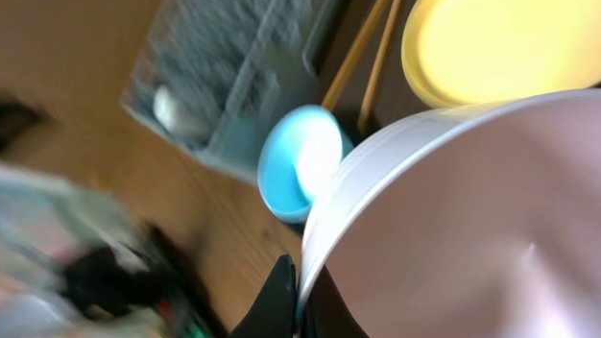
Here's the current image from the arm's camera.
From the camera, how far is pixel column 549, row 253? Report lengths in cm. 11.6 cm
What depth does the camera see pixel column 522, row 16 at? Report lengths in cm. 25.1 cm
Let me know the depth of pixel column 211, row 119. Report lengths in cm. 53.1 cm
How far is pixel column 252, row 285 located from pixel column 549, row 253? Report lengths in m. 0.325 m
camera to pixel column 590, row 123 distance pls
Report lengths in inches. 3.6 in
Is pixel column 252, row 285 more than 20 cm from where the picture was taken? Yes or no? Yes
